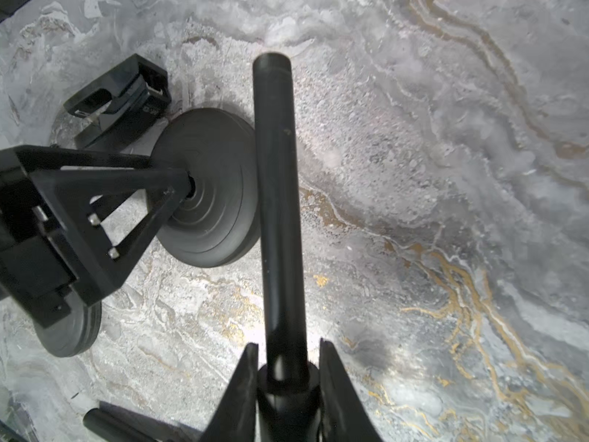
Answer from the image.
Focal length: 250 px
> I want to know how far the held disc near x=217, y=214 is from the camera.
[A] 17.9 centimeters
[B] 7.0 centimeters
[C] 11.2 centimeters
[A] 17.9 centimeters
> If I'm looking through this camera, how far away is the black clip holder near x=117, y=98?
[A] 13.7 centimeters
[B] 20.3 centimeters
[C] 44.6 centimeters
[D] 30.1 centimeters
[B] 20.3 centimeters
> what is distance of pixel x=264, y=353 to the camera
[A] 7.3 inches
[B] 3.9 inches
[A] 7.3 inches
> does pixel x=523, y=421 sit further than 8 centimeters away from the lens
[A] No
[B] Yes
[B] Yes
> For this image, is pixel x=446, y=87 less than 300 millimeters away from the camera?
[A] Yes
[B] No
[A] Yes
